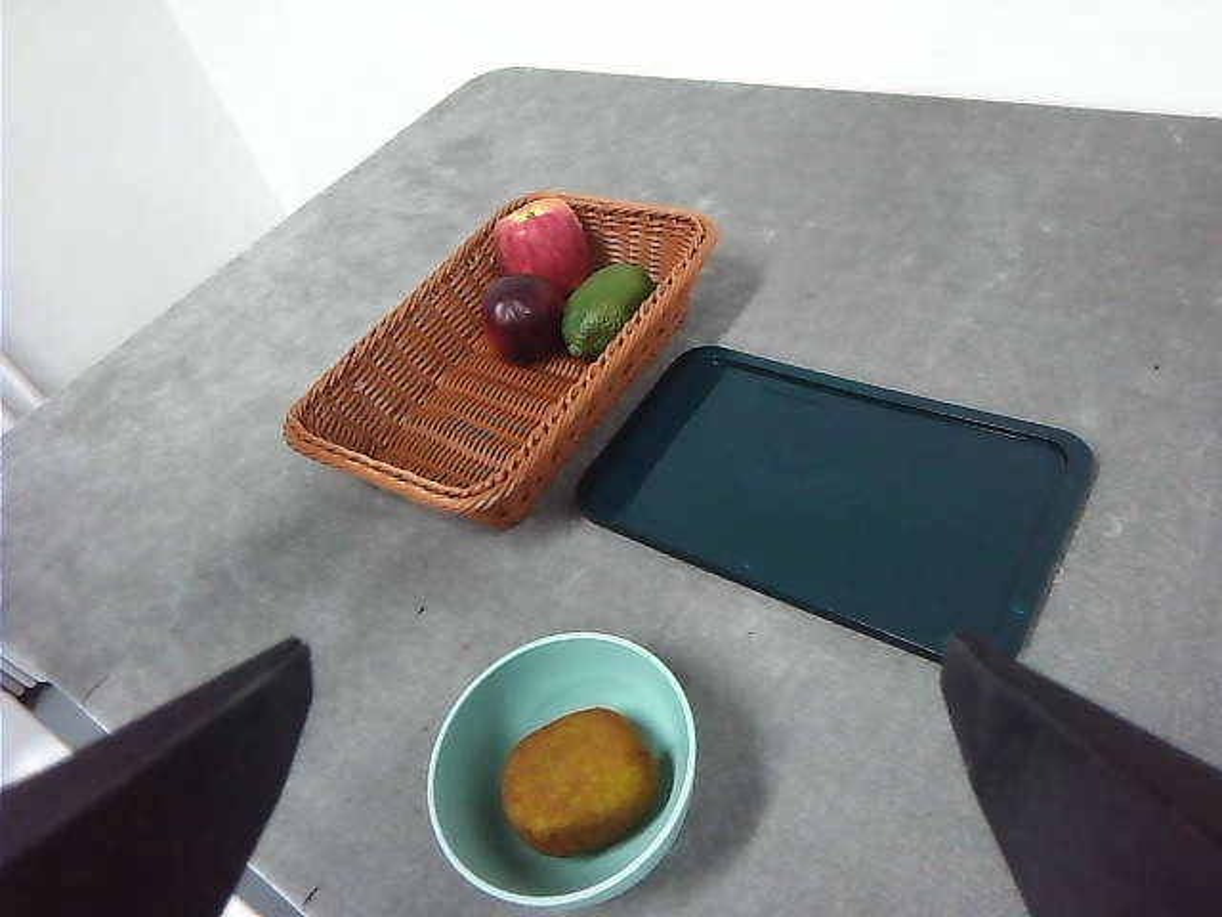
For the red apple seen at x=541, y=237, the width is 7 cm.
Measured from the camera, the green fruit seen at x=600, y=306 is 58 cm away.
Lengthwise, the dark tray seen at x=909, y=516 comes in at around 27 cm.
